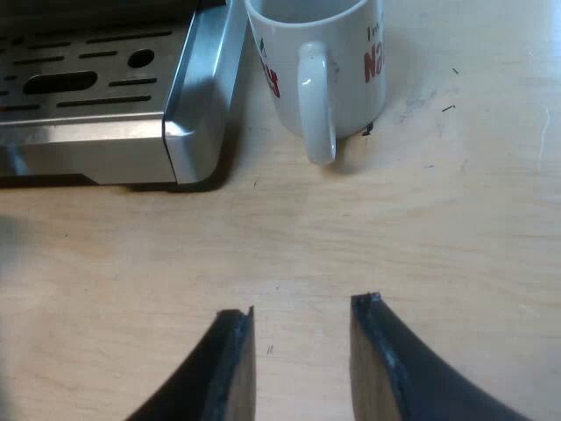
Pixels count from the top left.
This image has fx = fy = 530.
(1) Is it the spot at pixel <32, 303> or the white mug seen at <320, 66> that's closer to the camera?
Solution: The white mug seen at <320, 66>, by the look of it.
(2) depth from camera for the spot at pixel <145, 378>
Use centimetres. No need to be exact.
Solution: 30 cm, roughly.
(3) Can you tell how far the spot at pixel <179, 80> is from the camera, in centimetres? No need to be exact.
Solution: Roughly 35 cm from the viewpoint.
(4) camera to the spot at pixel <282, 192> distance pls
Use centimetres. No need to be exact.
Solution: 35 cm or so.
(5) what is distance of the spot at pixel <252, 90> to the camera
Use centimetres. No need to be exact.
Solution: Somewhere near 41 cm.
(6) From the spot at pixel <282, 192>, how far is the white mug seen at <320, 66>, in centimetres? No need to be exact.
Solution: My estimate is 9 cm.
